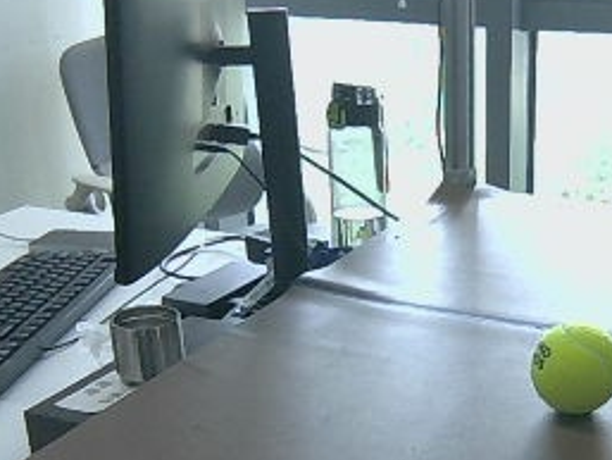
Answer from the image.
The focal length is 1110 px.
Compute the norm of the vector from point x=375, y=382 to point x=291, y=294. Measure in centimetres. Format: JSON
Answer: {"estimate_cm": 21.7}
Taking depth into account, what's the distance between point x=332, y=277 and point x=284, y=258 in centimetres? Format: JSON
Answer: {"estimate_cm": 15.1}
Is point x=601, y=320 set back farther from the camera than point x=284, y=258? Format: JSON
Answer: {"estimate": false}
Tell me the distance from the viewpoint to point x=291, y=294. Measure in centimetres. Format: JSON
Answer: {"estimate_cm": 105.4}
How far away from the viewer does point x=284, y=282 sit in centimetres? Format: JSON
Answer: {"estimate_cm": 124.7}
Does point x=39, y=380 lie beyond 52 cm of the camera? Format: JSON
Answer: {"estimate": true}
